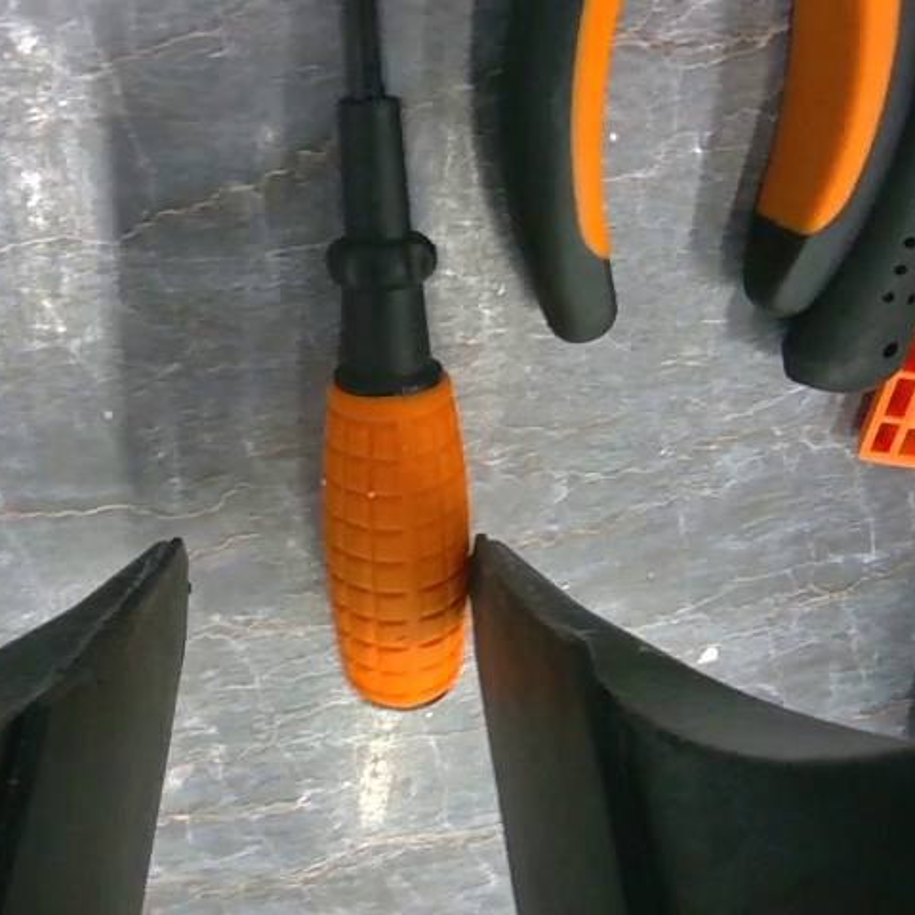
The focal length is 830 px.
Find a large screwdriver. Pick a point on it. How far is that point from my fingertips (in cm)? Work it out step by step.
Where the fingertips would meet: pixel (328, 563), depth: about 14.9 cm
Large screwdriver: pixel (395, 532), depth: about 13.4 cm
Ahead = object depth - fingertip depth = 13.4 - 14.9 = -1.5 cm
Right of the fingertips: about 1.1 cm
Down from the fingertips: about -0.7 cm
Straight-line distance = sqrt(ahead^2 + right^2 + down^2) = sqrt((-1.5)^2 + 1.1^2 + (-0.7)^2) = 2.0 cm
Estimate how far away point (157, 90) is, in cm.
12.1
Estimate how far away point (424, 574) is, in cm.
13.7
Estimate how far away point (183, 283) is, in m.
0.136
